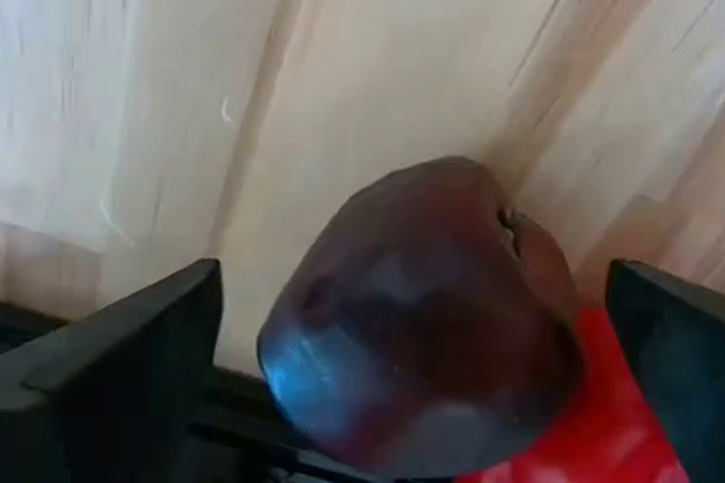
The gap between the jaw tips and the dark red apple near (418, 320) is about 1cm.
